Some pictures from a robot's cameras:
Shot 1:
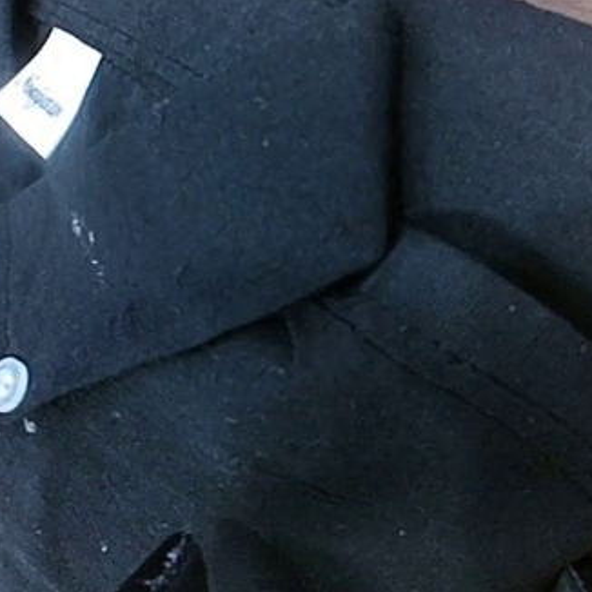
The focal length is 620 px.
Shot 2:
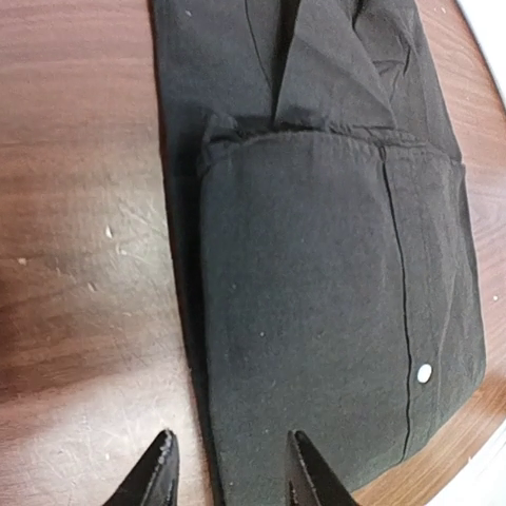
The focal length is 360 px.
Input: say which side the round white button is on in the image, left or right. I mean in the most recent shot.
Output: Right.
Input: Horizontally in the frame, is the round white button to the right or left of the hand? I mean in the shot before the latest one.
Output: Left.
